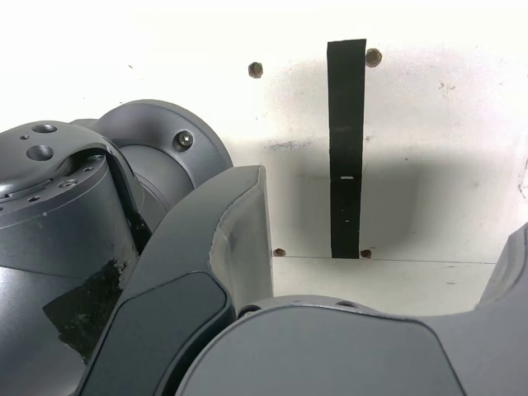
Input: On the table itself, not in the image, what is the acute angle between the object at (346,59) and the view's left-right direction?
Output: around 83 deg
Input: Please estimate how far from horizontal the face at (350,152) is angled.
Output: around 0 deg
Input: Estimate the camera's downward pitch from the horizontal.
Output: around 58 deg
